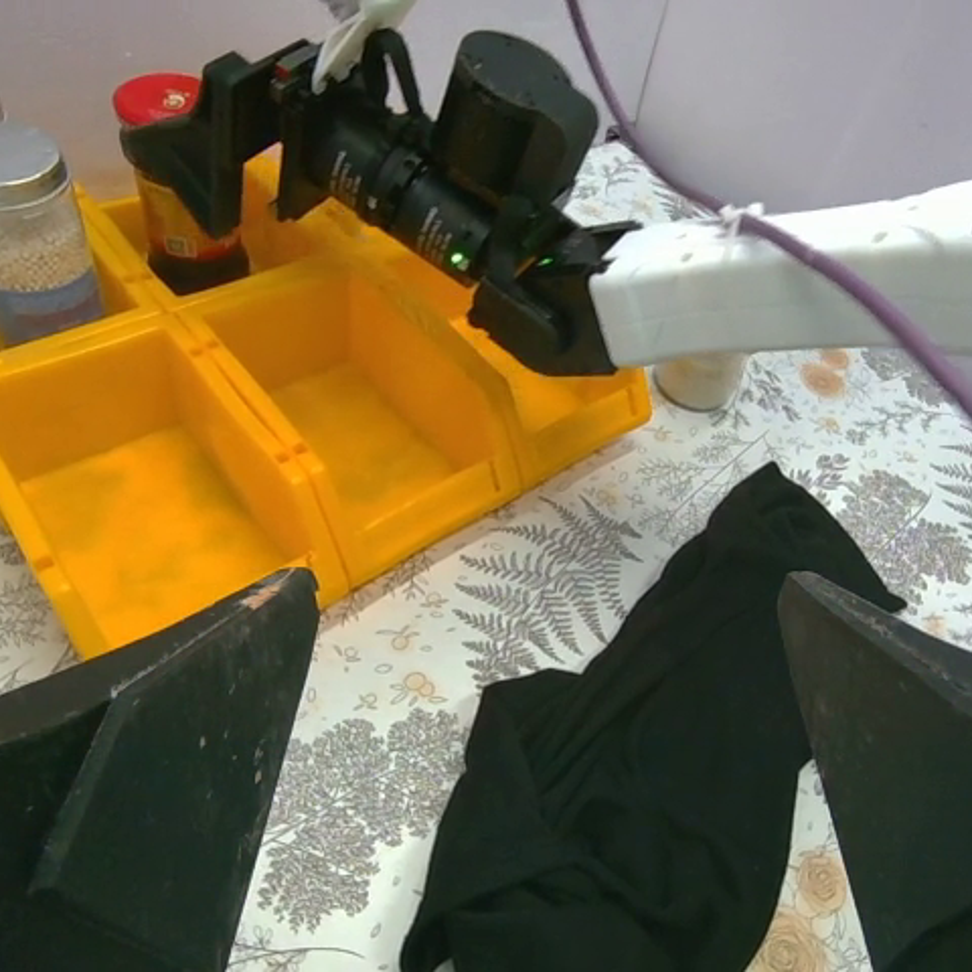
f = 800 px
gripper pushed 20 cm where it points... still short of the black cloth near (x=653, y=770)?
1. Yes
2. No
2
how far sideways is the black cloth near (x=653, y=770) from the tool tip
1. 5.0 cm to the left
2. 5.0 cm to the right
2
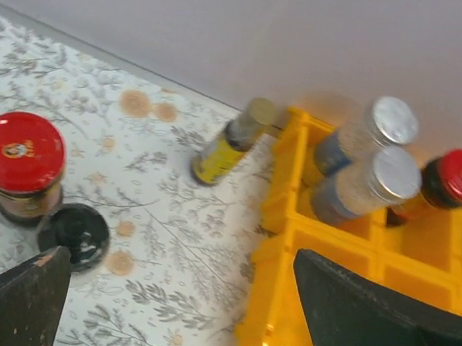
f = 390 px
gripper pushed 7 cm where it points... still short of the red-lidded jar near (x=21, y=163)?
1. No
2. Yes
2
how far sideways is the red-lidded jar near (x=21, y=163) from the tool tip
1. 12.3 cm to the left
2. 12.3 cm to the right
1
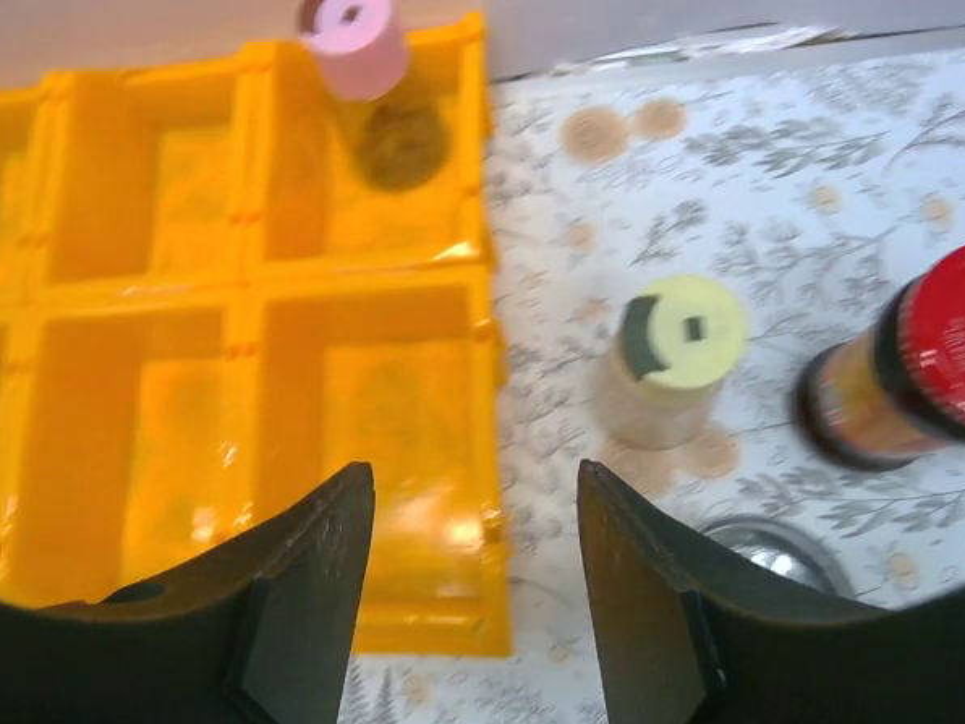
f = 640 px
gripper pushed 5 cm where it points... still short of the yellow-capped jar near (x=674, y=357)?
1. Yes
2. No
1
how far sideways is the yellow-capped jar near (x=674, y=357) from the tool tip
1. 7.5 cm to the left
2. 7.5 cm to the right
2
